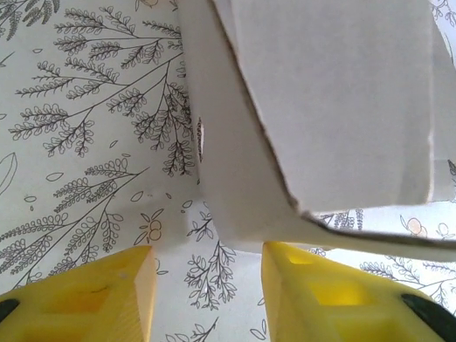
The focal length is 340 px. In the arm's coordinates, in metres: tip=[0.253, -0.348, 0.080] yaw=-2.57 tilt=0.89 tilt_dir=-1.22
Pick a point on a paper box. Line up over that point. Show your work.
Paper box: at (307, 33)
Going straight down, the gripper lands at: (171, 270)
Offset right in the picture ~ -0.004 m
Offset up in the picture ~ 0.025 m
Picture right, in the arm's axes = (cos(yaw), sin(yaw)) = (cos(-2.57), sin(-2.57)) = (-0.841, -0.541)
Picture up, in the arm's axes = (-sin(yaw), cos(yaw)) = (0.541, -0.841)
Move = offset right * picture right + offset up * picture up = -0.004 * (-0.841, -0.541) + 0.025 * (0.541, -0.841) = (0.017, -0.019) m
Goal = tip + move = (0.253, -0.348) + (0.017, -0.019) = (0.270, -0.367) m
Length of the move = sqrt(0.017**2 + (-0.019)**2) = 0.025 m
Lined up already (within 0.02 m)? 0.025 >= 0.02, so no
